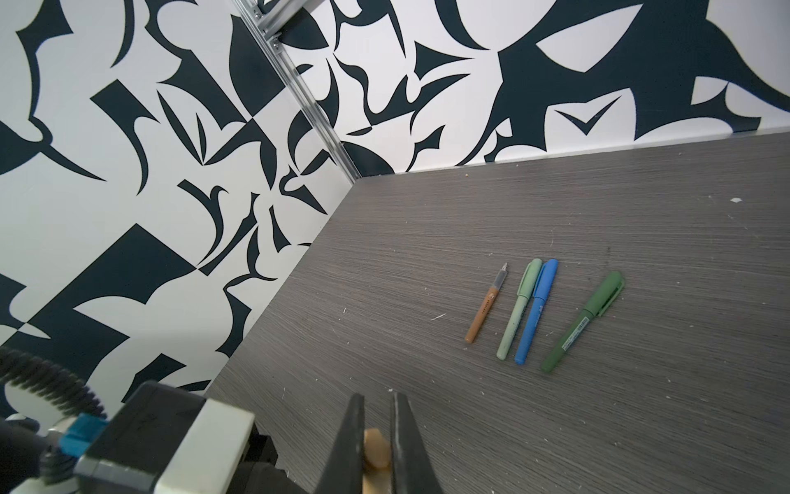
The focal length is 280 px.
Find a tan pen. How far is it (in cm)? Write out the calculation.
Pixel: (503, 271)
Endpoints: (467, 342), (507, 264)
Span in the image = √((507 - 467)² + (342 - 264)²) = 88 px
Actual span ≈ 12.0 cm
Depth = focal length · actual span / span in the image = 280 · 12.0 / 88 = 38.2 cm
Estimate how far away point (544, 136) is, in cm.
51.2
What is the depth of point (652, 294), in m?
0.295
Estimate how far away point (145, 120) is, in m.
0.529
